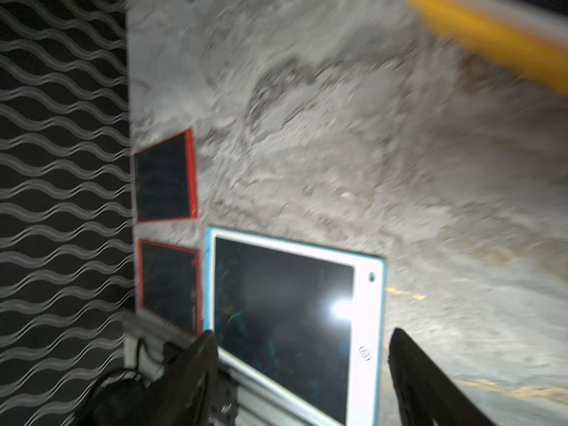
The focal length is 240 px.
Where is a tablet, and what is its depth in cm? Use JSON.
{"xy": [295, 298], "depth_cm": 29.5}
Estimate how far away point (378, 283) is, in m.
0.24
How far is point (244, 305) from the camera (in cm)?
34.3
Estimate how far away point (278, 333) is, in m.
0.31
